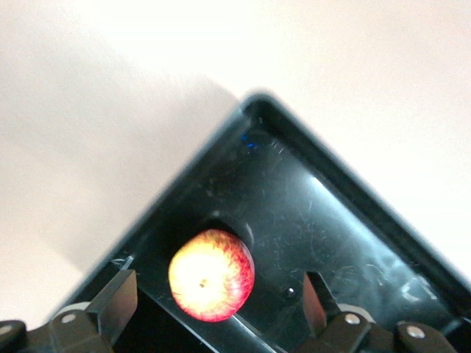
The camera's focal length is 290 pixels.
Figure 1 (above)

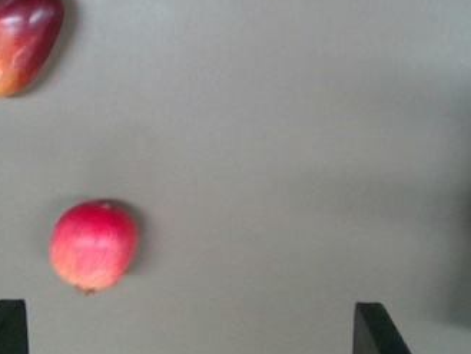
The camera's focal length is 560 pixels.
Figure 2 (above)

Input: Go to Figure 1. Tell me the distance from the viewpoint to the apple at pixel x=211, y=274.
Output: Approximately 22.4cm.
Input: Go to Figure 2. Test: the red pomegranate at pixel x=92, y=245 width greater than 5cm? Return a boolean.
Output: True
